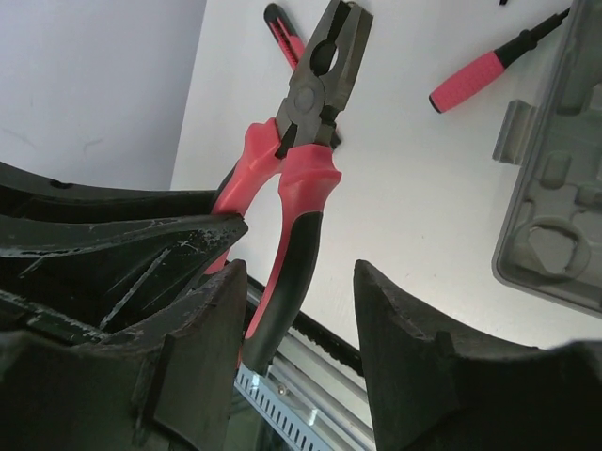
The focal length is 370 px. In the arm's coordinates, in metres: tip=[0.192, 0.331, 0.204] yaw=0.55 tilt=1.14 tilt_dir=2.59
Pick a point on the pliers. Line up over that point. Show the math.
Pliers: at (289, 146)
Spot straight below the gripper: (299, 266)
Offset right in the image ~ -0.005 m
Offset up in the image ~ 0.050 m
Image right, in the arm's axes = (cos(yaw), sin(yaw)) = (cos(0.55), sin(0.55)) = (0.853, 0.523)
Image up, in the arm's axes = (-sin(yaw), cos(yaw)) = (-0.523, 0.853)
Move = offset right * image right + offset up * image up = -0.005 * (0.853, 0.523) + 0.050 * (-0.523, 0.853) = (-0.030, 0.040) m
New position = tip + move = (0.192, 0.331) + (-0.030, 0.040) = (0.162, 0.371) m
Length of the move = sqrt((-0.030)**2 + 0.040**2) = 0.050 m
Lined up before moving (within 0.02 m)? 0.050 >= 0.02, so no
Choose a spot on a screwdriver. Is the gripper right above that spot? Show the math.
Screwdriver: at (475, 75)
Spot straight below the gripper: (299, 266)
Offset right in the image ~ 0.011 m
Offset up in the image ~ 0.136 m
Image right, in the arm's axes = (cos(yaw), sin(yaw)) = (cos(0.55), sin(0.55)) = (0.853, 0.523)
Image up, in the arm's axes = (-sin(yaw), cos(yaw)) = (-0.523, 0.853)
Move = offset right * image right + offset up * image up = 0.011 * (0.853, 0.523) + 0.136 * (-0.523, 0.853) = (-0.062, 0.122) m
New position = tip + move = (0.192, 0.331) + (-0.062, 0.122) = (0.130, 0.453) m
Length of the move = sqrt((-0.062)**2 + 0.122**2) = 0.137 m
Lined up (within 0.02 m)? 0.137 >= 0.02, so no
